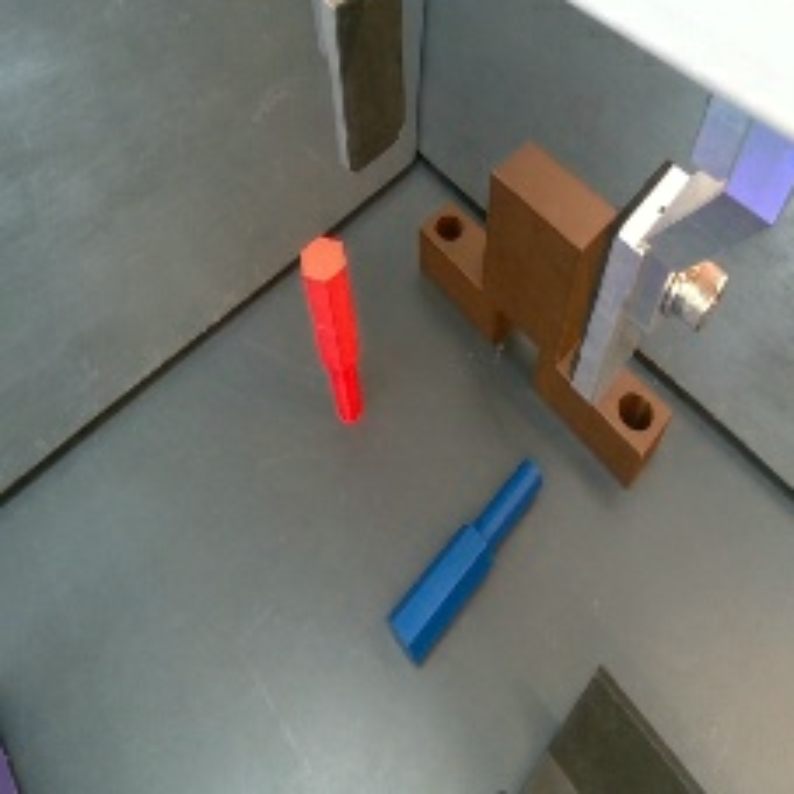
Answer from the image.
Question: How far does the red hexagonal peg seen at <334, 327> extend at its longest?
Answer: 0.096 m

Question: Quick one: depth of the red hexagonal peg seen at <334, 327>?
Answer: 0.273 m

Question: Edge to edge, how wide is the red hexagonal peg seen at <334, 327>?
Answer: 0.019 m

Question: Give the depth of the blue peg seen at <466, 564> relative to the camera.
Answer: 0.273 m

